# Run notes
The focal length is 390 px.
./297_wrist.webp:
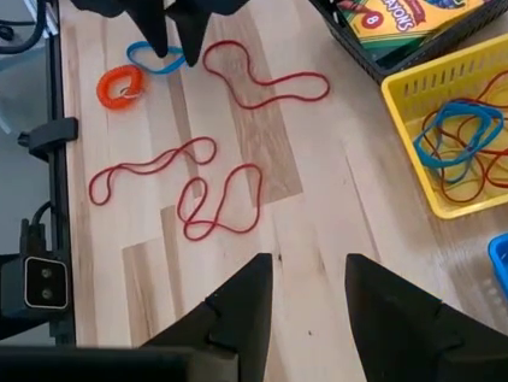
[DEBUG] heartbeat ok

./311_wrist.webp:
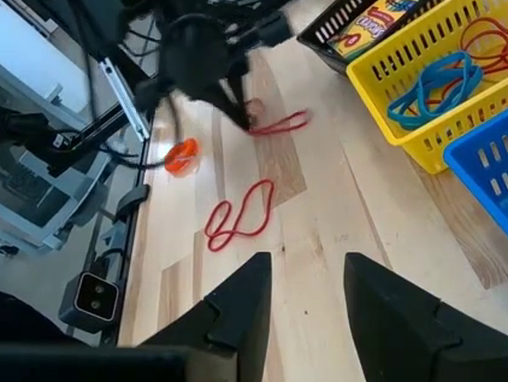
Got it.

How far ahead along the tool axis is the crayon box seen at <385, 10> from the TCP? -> about 322 mm
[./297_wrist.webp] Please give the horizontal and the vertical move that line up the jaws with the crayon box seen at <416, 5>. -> right 107 mm / up 94 mm
